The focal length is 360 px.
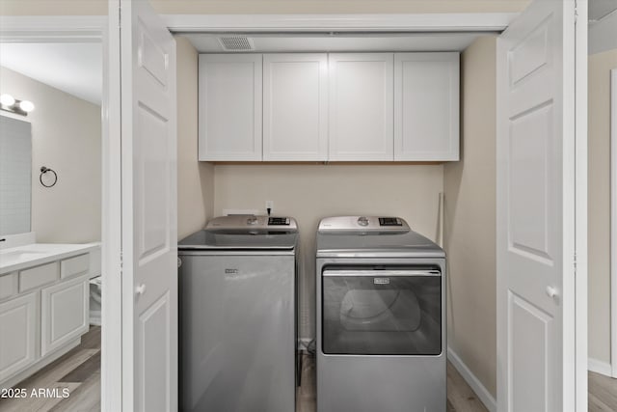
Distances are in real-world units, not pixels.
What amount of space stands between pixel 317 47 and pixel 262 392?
2223mm

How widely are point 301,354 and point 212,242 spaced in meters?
1.27

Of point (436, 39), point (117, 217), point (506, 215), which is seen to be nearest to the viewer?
point (117, 217)

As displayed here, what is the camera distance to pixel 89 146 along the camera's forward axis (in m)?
1.67

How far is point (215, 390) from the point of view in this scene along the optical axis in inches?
77.9

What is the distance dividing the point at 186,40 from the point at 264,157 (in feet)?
2.95

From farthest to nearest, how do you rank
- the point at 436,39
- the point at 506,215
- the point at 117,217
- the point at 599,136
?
the point at 436,39 > the point at 599,136 > the point at 506,215 > the point at 117,217

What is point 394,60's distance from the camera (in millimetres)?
2566

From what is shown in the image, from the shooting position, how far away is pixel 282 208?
114 inches

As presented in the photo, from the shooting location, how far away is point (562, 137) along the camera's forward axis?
3.84 feet

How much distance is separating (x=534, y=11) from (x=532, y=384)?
1.41 m

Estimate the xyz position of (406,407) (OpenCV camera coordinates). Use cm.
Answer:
(54, 112, 199)

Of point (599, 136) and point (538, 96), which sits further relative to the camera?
point (599, 136)

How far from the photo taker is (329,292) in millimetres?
1995

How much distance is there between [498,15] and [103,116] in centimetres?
172

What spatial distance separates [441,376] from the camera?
6.48 ft

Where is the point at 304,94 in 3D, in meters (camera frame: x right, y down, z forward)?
(-0.03, -0.80, 2.56)

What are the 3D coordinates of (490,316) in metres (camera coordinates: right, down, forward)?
(1.09, 0.66, 2.14)

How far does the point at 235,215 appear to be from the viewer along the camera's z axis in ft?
9.18

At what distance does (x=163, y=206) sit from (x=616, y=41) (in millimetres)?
2239

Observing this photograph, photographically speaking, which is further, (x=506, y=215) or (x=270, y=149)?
(x=270, y=149)

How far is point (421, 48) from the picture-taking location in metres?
2.52

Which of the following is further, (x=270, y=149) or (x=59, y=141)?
(x=270, y=149)
